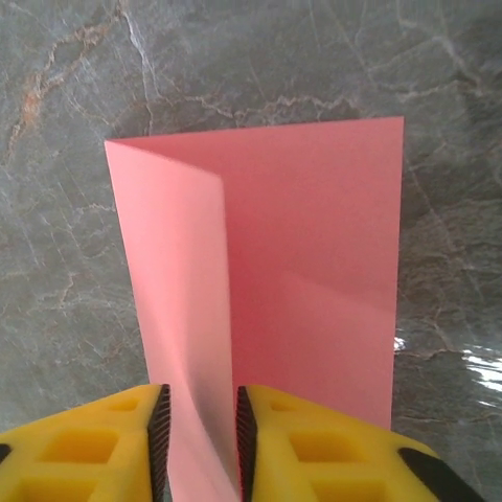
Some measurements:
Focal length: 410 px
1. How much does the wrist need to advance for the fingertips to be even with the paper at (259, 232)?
Approximately 3.6 centimeters.
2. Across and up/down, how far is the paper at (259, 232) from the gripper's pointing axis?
Right by 1.5 centimeters, up by 2.6 centimeters.
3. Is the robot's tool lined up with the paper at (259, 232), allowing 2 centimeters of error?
Nope.
